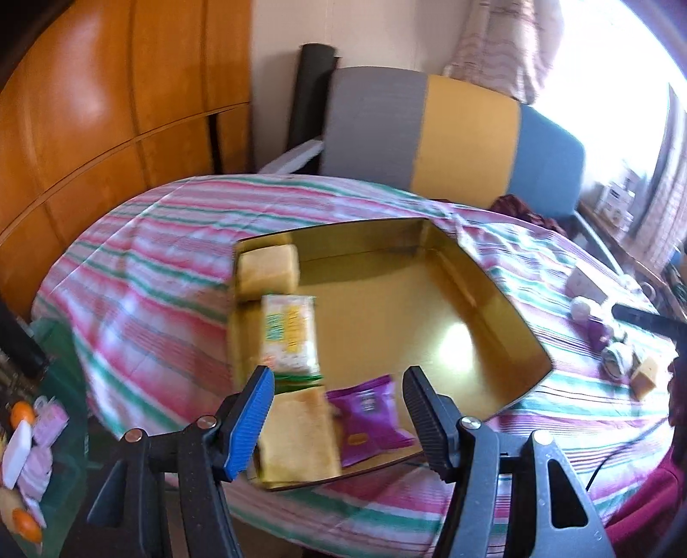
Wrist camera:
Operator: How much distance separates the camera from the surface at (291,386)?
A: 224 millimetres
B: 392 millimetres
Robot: A: 224 millimetres
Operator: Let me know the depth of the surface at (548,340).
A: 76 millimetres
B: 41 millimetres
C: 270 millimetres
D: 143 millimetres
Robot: C: 270 millimetres
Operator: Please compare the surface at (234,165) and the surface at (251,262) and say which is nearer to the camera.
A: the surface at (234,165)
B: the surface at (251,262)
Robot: B: the surface at (251,262)
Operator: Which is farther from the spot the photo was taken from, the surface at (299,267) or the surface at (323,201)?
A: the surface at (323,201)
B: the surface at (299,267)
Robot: A: the surface at (323,201)
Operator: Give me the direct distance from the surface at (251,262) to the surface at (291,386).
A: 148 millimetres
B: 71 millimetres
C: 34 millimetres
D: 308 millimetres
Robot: A: 148 millimetres
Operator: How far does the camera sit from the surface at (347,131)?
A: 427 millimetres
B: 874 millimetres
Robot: B: 874 millimetres
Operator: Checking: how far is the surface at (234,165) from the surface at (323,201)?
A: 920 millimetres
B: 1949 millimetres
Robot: A: 920 millimetres
